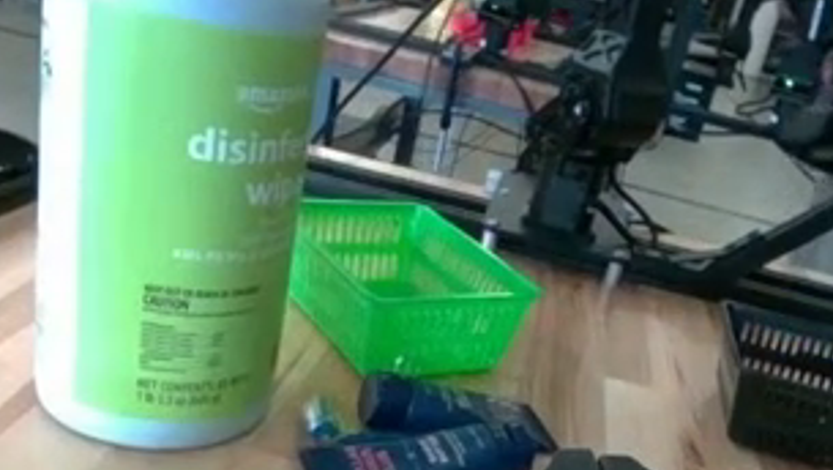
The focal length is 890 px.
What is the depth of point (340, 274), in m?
0.506
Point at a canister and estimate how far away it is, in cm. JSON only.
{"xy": [173, 170], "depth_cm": 33.8}
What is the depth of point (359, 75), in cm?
188.6
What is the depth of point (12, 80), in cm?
422.8
